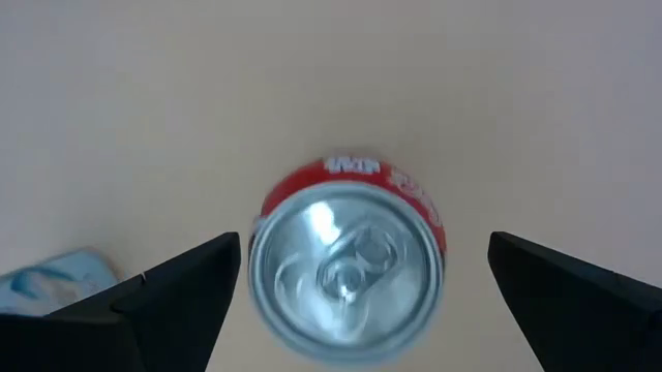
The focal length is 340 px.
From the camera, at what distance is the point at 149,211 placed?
8.12 inches

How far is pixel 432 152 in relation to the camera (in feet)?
0.64

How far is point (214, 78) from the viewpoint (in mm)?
198

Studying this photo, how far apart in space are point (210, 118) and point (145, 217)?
7.4 cm

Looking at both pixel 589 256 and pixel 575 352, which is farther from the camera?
pixel 589 256

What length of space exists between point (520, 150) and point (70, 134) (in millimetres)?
271

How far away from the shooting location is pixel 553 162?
0.19 m

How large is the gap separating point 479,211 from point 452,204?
0.02m

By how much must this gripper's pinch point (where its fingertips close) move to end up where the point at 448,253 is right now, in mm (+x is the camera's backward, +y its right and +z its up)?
(-90, 58, -19)

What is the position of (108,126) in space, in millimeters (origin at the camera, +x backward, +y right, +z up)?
(-203, -138, 39)

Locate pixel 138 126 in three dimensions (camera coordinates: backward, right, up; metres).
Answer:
(-0.202, -0.119, 0.038)

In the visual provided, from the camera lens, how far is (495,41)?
0.19 meters

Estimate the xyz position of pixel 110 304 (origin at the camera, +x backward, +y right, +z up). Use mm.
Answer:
(-62, -42, -21)

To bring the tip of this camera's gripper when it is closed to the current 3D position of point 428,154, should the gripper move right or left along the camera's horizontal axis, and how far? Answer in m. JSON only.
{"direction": "right", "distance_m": 0.045}

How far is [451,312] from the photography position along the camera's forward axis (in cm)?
20.2

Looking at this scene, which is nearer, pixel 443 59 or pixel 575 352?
pixel 575 352

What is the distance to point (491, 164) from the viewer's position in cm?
19.4

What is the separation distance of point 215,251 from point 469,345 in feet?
0.59

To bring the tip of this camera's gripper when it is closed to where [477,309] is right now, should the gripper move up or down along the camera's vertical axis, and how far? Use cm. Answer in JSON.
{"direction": "down", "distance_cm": 5.3}

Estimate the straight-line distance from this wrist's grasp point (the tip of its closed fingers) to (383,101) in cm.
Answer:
11.2

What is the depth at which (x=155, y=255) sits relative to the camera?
0.21 m

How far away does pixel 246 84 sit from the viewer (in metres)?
0.20

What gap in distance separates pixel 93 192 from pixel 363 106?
175 mm

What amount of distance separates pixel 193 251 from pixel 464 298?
0.17 meters
